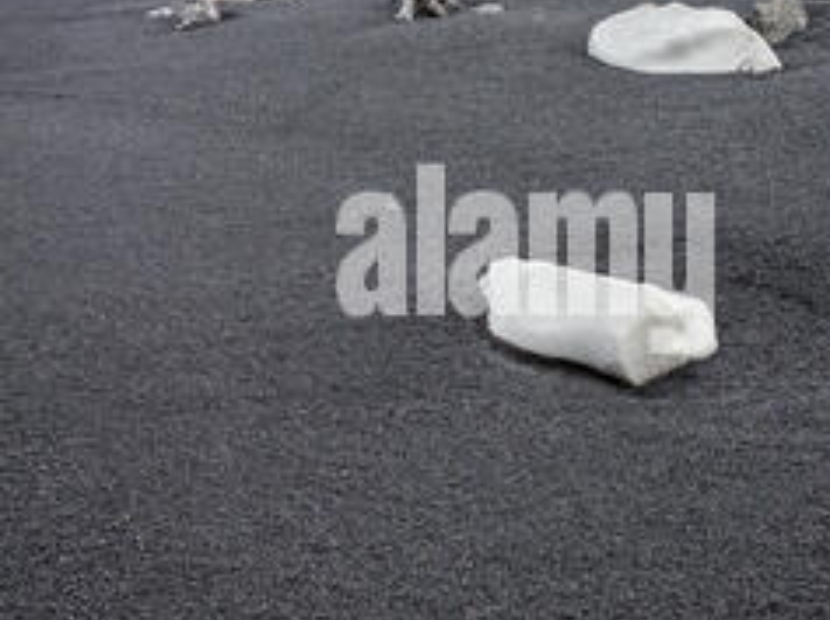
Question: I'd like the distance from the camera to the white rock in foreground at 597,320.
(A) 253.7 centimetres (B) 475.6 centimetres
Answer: (A) 253.7 centimetres

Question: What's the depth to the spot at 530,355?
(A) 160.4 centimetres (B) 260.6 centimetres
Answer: (B) 260.6 centimetres

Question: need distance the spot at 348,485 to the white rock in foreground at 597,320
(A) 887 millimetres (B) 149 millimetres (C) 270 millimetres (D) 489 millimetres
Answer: (D) 489 millimetres

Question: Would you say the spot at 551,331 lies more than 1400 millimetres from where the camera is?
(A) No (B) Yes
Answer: (B) Yes

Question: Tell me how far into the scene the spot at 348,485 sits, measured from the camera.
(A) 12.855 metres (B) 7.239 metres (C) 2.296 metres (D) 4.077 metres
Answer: (C) 2.296 metres

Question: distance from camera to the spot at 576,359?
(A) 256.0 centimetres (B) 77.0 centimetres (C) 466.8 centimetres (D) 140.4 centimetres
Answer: (A) 256.0 centimetres

